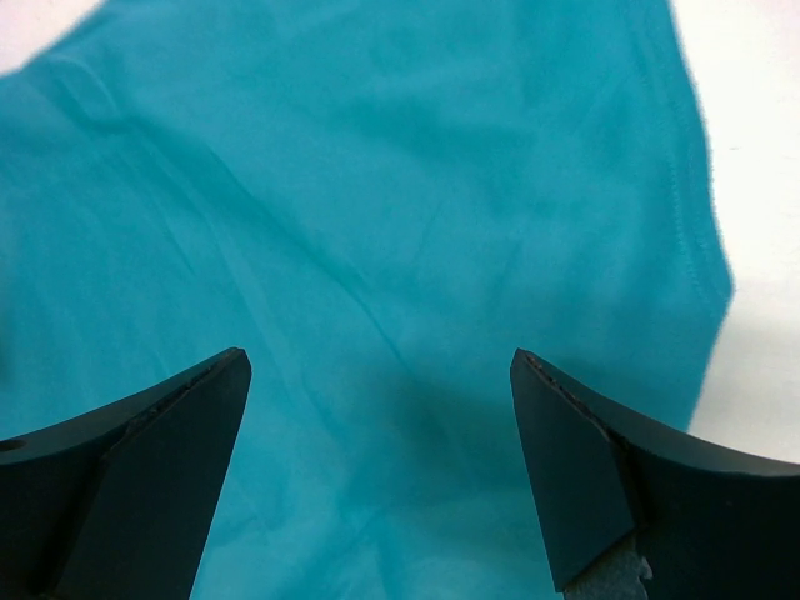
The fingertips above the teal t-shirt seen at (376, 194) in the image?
no
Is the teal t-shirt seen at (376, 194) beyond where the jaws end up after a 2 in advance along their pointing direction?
yes
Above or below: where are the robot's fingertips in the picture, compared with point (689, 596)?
above
